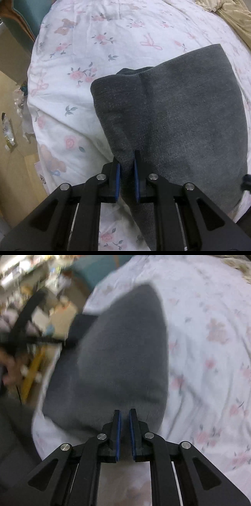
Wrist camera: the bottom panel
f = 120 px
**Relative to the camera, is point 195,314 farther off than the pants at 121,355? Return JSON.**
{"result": true}

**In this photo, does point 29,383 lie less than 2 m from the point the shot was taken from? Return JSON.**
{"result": true}

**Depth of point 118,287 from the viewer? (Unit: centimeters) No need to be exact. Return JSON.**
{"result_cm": 38}

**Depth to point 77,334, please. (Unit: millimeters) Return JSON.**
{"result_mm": 238}

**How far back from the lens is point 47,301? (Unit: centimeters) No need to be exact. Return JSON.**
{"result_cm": 175}

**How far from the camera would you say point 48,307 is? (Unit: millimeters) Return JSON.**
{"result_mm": 1897}

